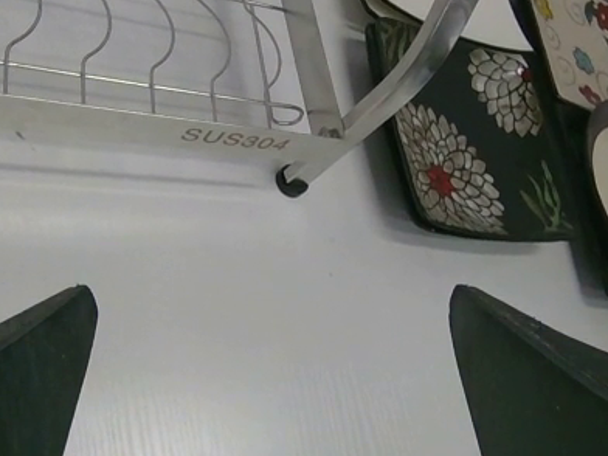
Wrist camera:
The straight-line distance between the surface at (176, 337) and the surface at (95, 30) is 20.5 cm.
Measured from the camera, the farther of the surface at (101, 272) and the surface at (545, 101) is the surface at (545, 101).
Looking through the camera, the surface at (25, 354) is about 10.8 cm away.
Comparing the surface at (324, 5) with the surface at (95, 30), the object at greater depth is the surface at (324, 5).
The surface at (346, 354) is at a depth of 40.1 cm.
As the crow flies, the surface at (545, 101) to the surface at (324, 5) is 24.9 cm.
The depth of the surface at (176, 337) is 34.1 cm.
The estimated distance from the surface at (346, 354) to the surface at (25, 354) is 30.9 cm.
